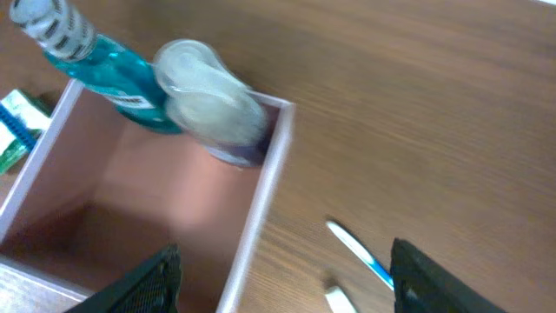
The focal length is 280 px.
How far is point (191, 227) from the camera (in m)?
0.30
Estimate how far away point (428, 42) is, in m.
0.35
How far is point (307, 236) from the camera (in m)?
0.29
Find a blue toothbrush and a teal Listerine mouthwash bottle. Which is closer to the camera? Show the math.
Blue toothbrush: pixel (344, 236), depth ≈ 29.1 cm
Teal Listerine mouthwash bottle: pixel (83, 53), depth ≈ 18.7 cm
Depths: 18.7 < 29.1
Closer to the camera: teal Listerine mouthwash bottle
